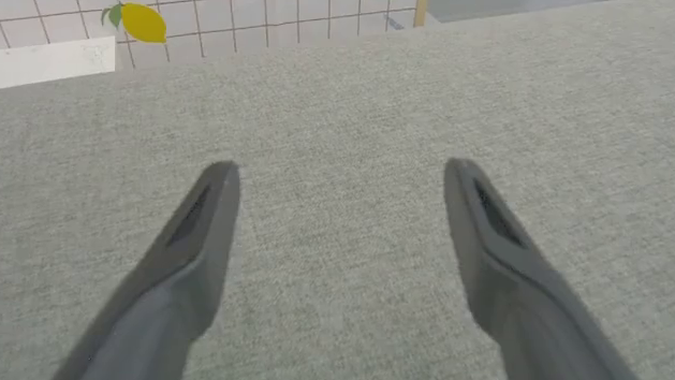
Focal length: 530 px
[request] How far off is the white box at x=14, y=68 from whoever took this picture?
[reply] The white box at x=14, y=68 lies at roughly 24.9 inches from the camera.
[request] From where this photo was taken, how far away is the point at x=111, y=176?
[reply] The point at x=111, y=176 has a depth from the camera of 7.2 inches.
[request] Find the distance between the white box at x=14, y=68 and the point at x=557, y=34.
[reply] In the real scene, the white box at x=14, y=68 and the point at x=557, y=34 are separated by 25.1 inches, point to point.
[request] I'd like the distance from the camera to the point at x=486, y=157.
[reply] The point at x=486, y=157 has a depth from the camera of 7.7 inches.
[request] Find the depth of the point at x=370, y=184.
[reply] The scene depth at the point at x=370, y=184 is 7.2 inches.
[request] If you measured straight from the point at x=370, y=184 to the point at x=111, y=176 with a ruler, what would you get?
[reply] As the crow flies, the point at x=370, y=184 to the point at x=111, y=176 is 3.6 inches.
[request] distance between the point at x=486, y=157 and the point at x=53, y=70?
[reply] The Euclidean distance from the point at x=486, y=157 to the point at x=53, y=70 measures 23.9 inches.
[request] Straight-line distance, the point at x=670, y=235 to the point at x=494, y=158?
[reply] In the real scene, the point at x=670, y=235 and the point at x=494, y=158 are separated by 2.4 inches, point to point.
